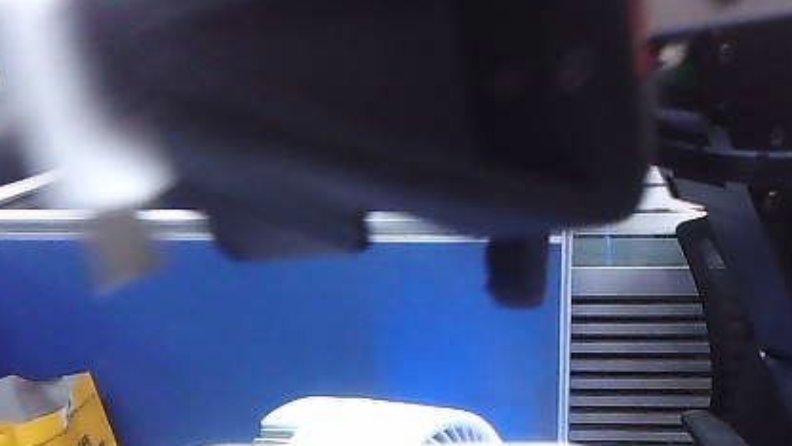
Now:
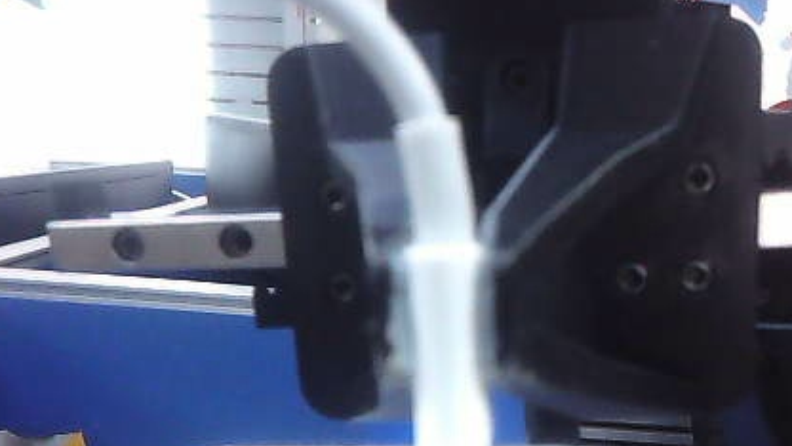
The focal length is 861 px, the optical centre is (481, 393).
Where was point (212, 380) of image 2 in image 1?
[214, 310]
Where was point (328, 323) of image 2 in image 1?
moved
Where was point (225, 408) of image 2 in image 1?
[231, 338]
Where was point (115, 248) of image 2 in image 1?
moved
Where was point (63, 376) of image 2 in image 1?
[65, 316]
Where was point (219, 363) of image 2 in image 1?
[220, 292]
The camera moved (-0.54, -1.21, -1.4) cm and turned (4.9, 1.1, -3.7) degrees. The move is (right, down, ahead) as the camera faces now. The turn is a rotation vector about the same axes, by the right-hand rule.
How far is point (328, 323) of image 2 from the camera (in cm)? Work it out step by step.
Match in image 1: it moved, so can't triangulate
Depth by eye ≈ 15.5 cm
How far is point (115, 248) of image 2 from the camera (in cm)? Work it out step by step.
Match in image 1: it moved, so can't triangulate
Depth by eye ≈ 16.9 cm
